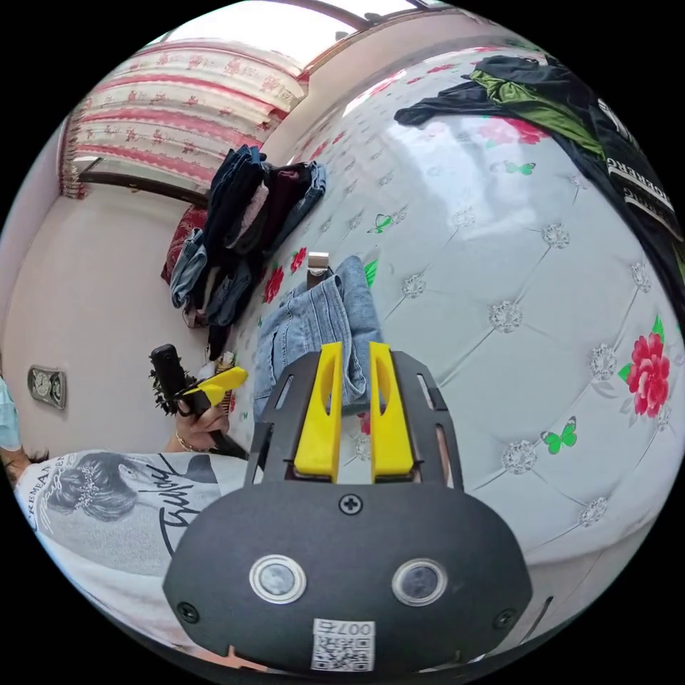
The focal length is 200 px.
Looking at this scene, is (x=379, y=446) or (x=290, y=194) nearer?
(x=379, y=446)

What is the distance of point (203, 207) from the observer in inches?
40.16

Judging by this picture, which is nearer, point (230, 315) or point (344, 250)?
point (344, 250)

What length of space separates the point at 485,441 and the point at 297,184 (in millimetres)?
741

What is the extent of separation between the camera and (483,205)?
0.172 m

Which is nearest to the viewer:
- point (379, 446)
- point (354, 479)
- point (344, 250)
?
point (379, 446)

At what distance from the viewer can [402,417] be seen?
0.074m

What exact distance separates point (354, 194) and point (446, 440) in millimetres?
484

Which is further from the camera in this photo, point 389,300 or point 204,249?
point 204,249

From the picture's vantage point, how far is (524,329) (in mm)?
137

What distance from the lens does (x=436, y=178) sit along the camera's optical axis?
22.3 centimetres

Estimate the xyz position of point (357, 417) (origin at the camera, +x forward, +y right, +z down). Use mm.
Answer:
(256, 17, 89)

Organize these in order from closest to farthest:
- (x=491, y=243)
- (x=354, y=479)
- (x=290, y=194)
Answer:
(x=491, y=243) → (x=354, y=479) → (x=290, y=194)

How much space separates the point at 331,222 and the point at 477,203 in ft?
1.059

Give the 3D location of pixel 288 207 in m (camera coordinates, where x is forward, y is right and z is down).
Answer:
(0.537, -0.181, -0.457)

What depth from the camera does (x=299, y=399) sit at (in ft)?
0.268

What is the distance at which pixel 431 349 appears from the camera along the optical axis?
203 mm

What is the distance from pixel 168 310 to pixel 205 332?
371 mm

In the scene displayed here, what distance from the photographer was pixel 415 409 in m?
0.076

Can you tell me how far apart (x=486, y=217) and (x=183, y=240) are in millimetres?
1622

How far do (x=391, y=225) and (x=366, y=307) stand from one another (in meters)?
0.153

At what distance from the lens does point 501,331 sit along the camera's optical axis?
0.501 feet

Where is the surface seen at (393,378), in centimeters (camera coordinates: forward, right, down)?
(9.0, 2.2, 1.3)
